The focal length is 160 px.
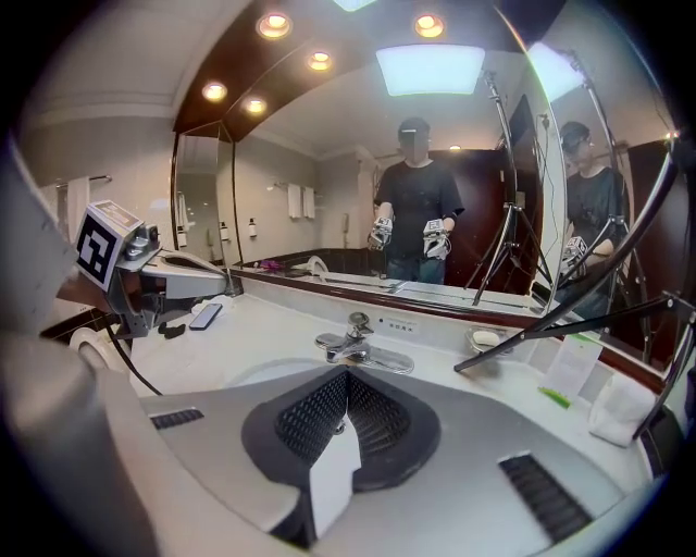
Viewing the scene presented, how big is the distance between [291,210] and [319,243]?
611 mm

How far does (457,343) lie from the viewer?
1.175ft

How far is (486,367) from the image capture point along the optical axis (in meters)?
0.303

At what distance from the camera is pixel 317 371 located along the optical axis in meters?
0.092

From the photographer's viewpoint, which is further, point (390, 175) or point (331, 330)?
point (390, 175)

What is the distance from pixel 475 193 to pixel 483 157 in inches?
14.49

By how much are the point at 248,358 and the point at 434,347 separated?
0.496m

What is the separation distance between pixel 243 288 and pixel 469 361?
1034 mm

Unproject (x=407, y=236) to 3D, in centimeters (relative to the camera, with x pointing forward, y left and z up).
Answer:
(97.8, -36.1, 28.6)

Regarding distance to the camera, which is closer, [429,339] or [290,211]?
[429,339]

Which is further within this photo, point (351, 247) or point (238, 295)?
point (351, 247)

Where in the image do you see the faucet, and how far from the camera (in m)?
(353, 344), 0.344 m

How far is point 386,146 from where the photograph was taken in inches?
64.31

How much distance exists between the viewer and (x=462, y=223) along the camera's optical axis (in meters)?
1.286

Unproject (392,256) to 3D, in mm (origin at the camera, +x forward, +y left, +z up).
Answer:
(1061, -281, 172)

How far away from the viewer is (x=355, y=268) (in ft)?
6.903

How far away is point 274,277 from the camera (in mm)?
650

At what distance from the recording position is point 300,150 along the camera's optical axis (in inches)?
62.92
